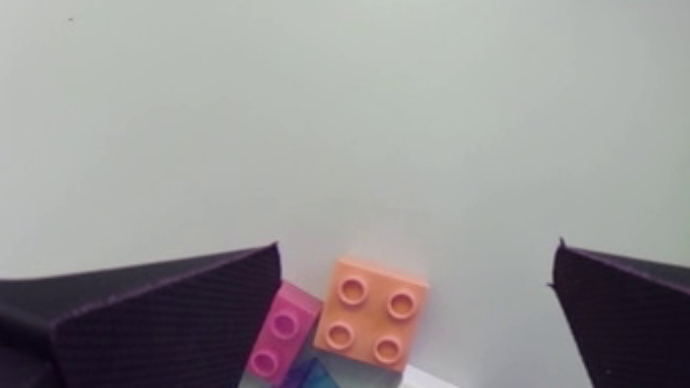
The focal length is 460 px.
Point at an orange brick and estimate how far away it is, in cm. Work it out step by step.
Position in the image: (370, 311)
Endpoints: (324, 300), (416, 327)
Size in the image = √((416 - 324)² + (327 - 300)²) = 96 px
True size ≈ 3.1 cm
Depth = focal length · true size / size in the image = 460 · 3.1 / 96 = 14.9 cm
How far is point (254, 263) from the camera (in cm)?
9.7
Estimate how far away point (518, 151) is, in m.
0.168
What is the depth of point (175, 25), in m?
0.171
